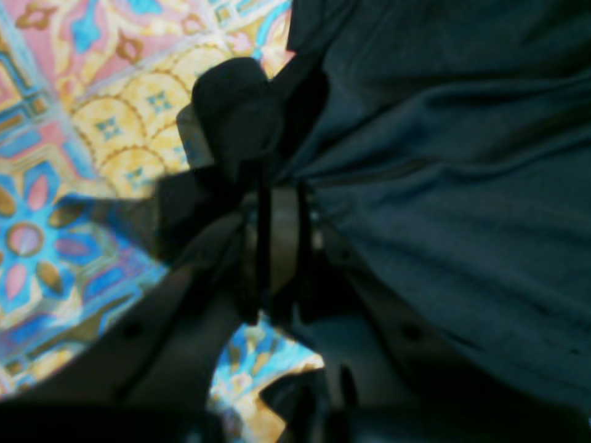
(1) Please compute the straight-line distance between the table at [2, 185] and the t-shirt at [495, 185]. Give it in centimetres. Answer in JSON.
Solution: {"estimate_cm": 25.9}
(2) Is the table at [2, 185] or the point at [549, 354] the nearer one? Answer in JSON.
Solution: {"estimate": "table at [2, 185]"}
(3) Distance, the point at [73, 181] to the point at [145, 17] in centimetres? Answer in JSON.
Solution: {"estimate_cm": 9.3}
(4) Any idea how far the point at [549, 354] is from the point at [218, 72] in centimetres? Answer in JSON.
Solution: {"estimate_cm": 24.1}
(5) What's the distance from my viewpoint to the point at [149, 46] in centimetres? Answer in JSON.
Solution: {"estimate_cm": 17.0}
